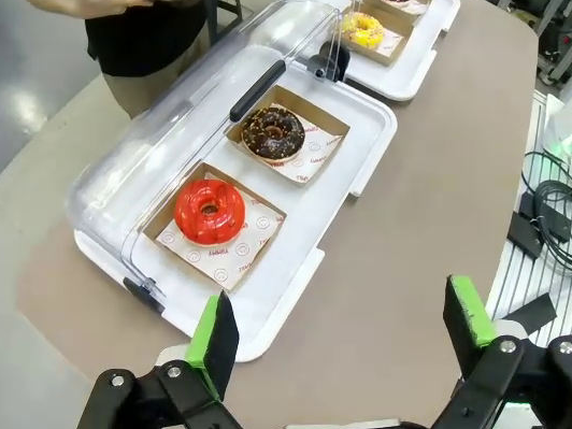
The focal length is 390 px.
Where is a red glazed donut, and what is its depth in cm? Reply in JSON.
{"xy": [211, 206], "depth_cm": 50.1}
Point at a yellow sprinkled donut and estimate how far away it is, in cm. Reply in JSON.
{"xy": [361, 28], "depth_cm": 72.6}
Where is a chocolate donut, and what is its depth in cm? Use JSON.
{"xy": [273, 133], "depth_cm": 56.8}
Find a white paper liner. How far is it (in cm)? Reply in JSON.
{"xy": [225, 262], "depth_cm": 48.7}
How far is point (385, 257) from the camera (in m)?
0.526
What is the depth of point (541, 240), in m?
0.725
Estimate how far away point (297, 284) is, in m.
0.467
